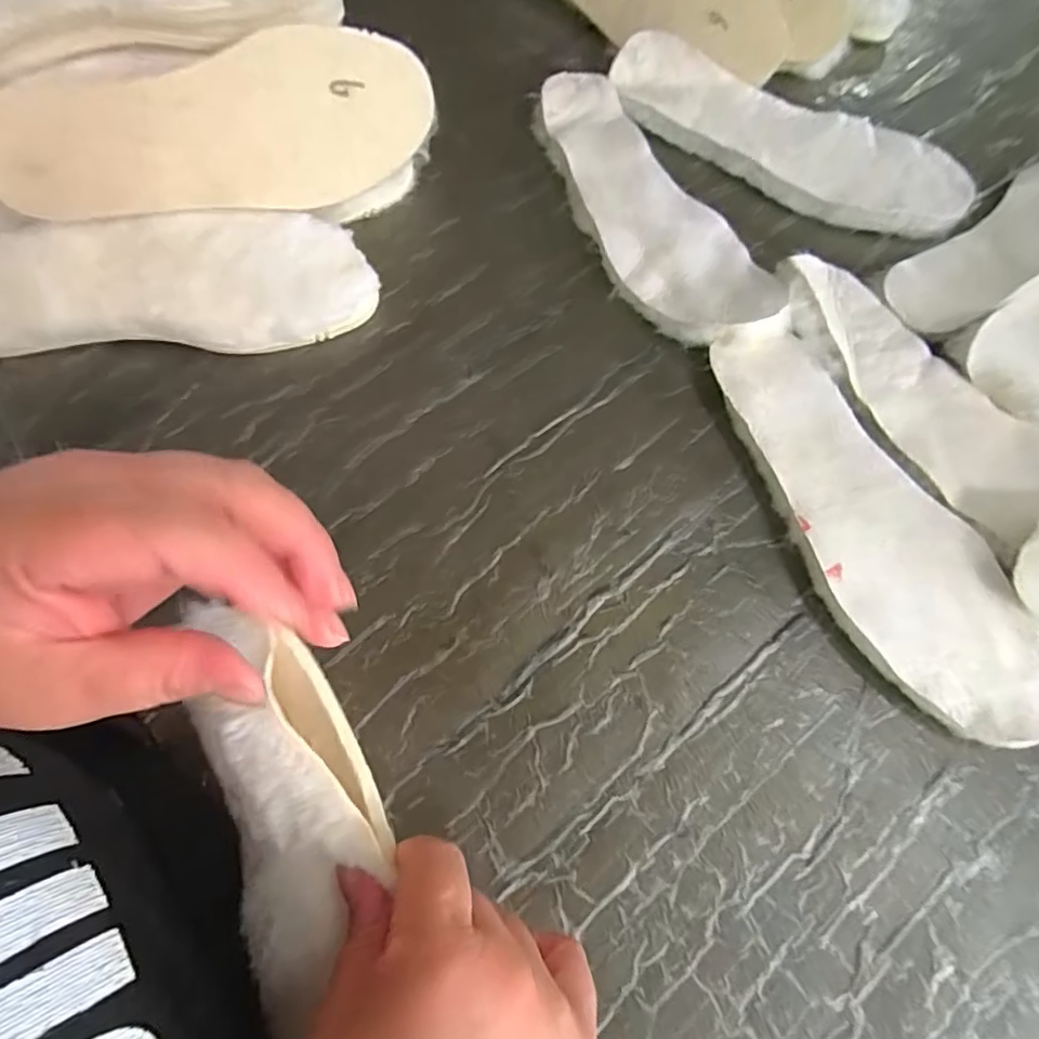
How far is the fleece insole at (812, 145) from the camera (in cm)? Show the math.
Edges: (609, 70), (966, 217)
Physical size ≈ 29.2 cm
Apparent size = √((966 - 609)² + (217 - 70)²) = 386 px
Focal length ≈ 620 px
Distance = focal length · physical size / apparent size = 620 · 29.2 / 386 = 46.9 cm
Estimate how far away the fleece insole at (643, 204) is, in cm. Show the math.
Edges: (542, 84), (747, 325)
Physical size ≈ 22.5 cm
Apparent size = √((747 - 542)² + (325 - 84)²) = 316 px
Distance = focal length · physical size / apparent size = 620 · 22.5 / 316 = 44.1 cm
